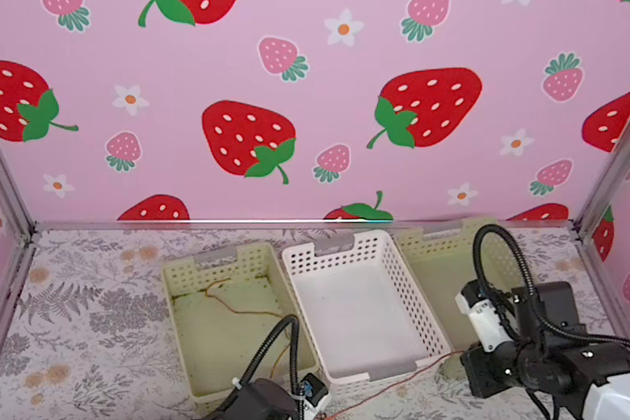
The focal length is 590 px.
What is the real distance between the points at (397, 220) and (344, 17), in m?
0.476
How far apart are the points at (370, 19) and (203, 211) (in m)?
0.508
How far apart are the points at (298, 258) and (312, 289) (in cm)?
6.8
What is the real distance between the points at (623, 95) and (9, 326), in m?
1.184
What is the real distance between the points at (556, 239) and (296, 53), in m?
0.664
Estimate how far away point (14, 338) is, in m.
1.063
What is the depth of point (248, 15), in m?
0.934
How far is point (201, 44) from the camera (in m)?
0.966
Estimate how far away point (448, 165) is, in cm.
116.9
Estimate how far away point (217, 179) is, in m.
1.177
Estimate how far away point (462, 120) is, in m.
1.090
